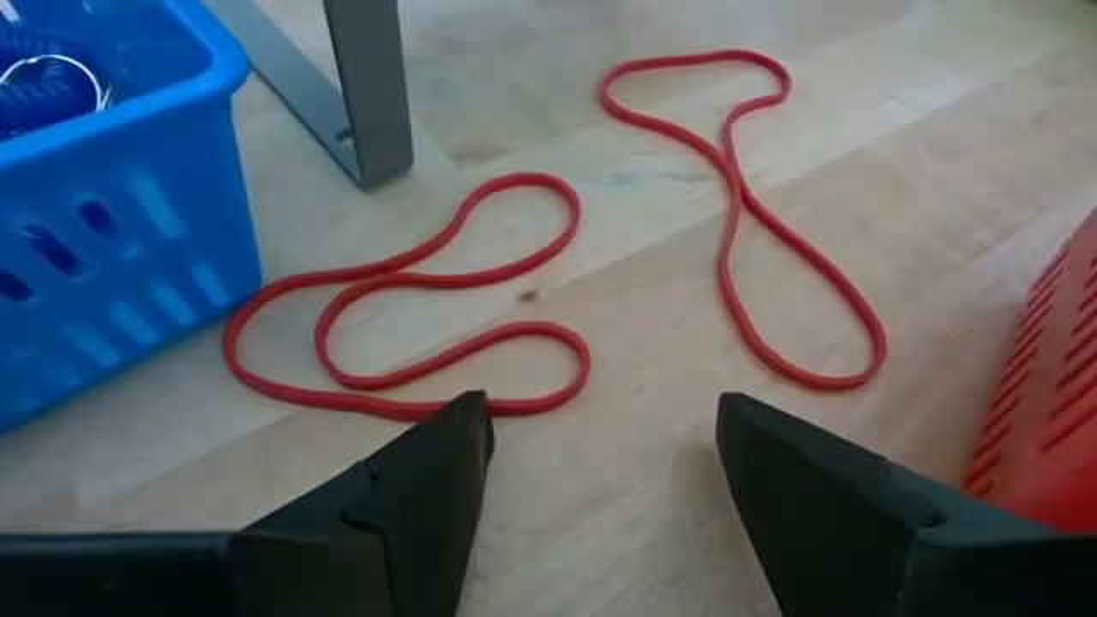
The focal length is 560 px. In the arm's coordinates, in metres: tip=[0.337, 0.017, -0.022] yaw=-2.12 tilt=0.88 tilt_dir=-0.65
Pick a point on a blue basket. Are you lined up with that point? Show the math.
Blue basket: at (127, 233)
Spot straight below the gripper: (594, 427)
Error right in the image ≈ -0.088 m
Error up in the image ≈ 0.023 m
Image right, in the arm's axes = (cos(yaw), sin(yaw)) = (cos(-2.12), sin(-2.12)) = (-0.522, -0.853)
Image up, in the arm's axes = (-sin(yaw), cos(yaw)) = (0.853, -0.522)
Move = error right × image right + error up × image up = -0.088 × (-0.522, -0.853) + 0.023 × (0.853, -0.522) = (0.066, 0.063) m
Target = tip + move = (0.337, 0.017) + (0.066, 0.063) = (0.403, 0.080) m
Length of the move = √(0.066² + 0.063²) = 0.091 m
Lined up (within 0.02 m)? 0.091 ≥ 0.02, so no
